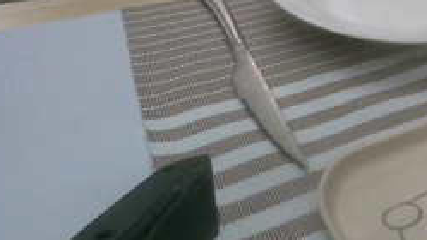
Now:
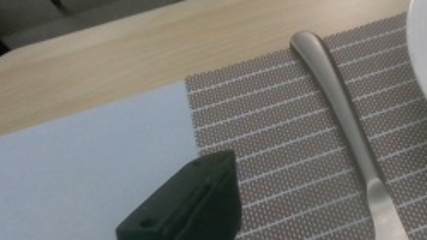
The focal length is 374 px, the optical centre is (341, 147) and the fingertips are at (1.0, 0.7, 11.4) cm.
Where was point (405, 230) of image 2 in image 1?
[257, 66]
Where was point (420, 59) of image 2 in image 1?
out of view
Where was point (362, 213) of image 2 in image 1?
[231, 61]
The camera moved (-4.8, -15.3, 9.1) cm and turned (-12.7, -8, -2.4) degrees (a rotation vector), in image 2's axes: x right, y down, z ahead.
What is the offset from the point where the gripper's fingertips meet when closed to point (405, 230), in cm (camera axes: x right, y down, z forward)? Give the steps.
In image 1: (257, 66)
Lens distortion: small
Without the rotation = (257, 66) rotated by (12.7, 8, 2.4) degrees = (312, -27)
Disparity in y = -27 - 230 = -257 px
Pixels from centre = -27 - 147 = -174 px
Depth = (focal length * move down - pixels from centre * move ahead) / disparity = (374 * (-15.3) - (-174) * 9.1) / (-257) = (-5722.2 - (-1583.4)) / (-257) = -4138.8 / (-257) = 16.1 cm
Right of the camera = (x - centre x) * depth / focal length = (405 - 341) * 16.1 / 374 = 2.8 cm
Down from the camera = (y - centre y) * depth / focal length = (230 - 147) * 16.1 / 374 = 3.6 cm
Offset = (right, down, depth) - fingertips = (2.8, 3.6, 16.1) - (1.0, 0.7, 11.4) = (1.8, 2.9, 4.7) cm
Is that point where the fingertips would close? no
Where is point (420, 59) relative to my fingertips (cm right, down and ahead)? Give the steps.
In image 1: out of view, so can't triangulate
Estimated depth: about 16.6 cm
Right of the camera = (x - centre x) * depth / focal length = (420 - 341) * 16.6 / 374 = 3.5 cm
Down from the camera = (y - centre y) * depth / focal length = (59 - 147) * 16.6 / 374 = -3.9 cm
Offset = (right, down, depth) - fingertips = (3.5, -3.9, 16.6) - (1.0, 0.7, 11.4) = (2.5, -4.6, 5.2) cm
Is that point where the fingertips would close? no
